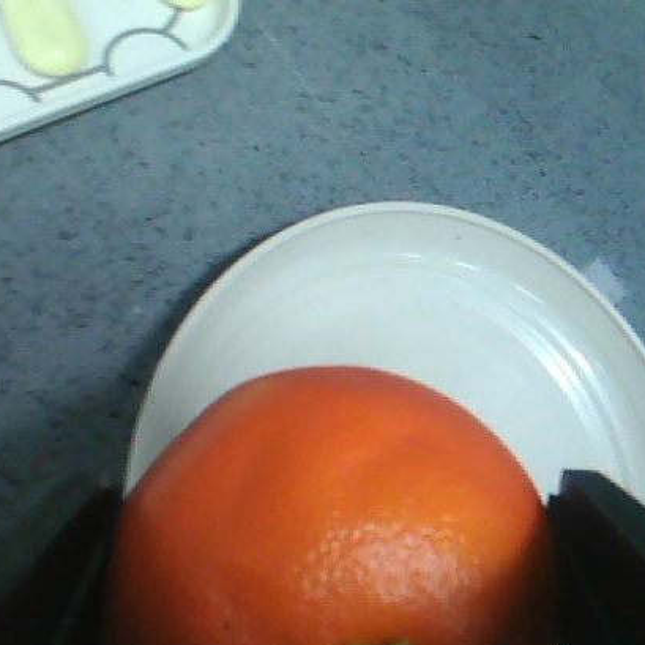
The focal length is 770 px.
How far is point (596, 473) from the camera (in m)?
0.107
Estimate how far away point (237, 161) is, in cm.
27.0
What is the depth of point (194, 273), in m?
0.251
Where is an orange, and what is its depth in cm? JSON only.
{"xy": [330, 566], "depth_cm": 8.8}
